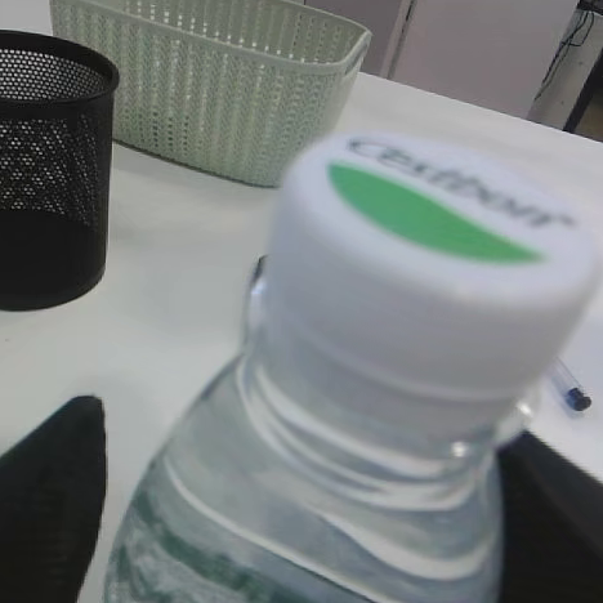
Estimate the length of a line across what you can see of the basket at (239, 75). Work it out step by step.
True span ≈ 19.4 cm
Opposite edges: (53, 29), (339, 113)
Span in the image = sqrt((339 - 53)^2 + (113 - 29)^2) = 298 px
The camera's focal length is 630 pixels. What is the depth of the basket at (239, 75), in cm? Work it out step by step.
Depth = focal length * true span / span in the image = 630 * 19.4 / 298 = 41.0 cm
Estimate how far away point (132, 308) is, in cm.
30.6
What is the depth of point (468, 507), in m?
0.107
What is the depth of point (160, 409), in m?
0.259
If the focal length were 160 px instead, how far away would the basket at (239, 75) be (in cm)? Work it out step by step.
Depth = focal length * true span / span in the image = 160 * 19.4 / 298 = 10.4 cm
